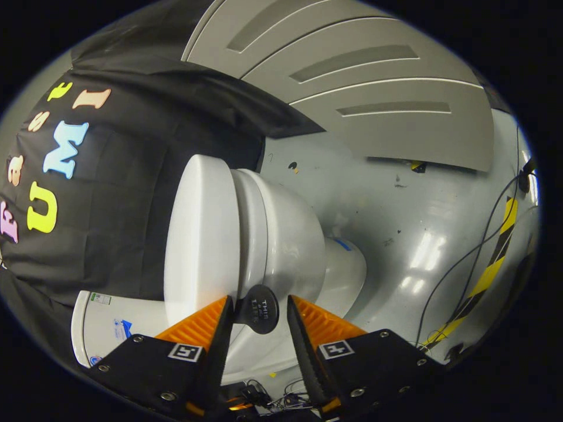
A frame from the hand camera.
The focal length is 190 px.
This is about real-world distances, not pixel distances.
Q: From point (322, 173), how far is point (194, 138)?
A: I get 75 cm.
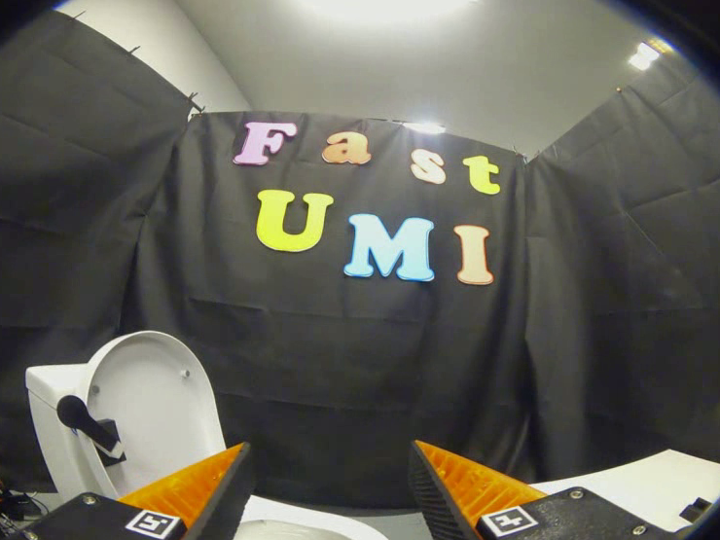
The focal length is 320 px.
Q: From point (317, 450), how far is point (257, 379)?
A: I get 41 cm.
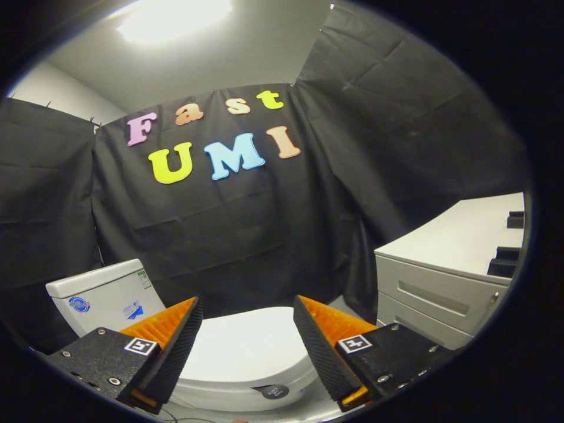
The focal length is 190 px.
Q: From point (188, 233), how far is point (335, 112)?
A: I get 139 cm.
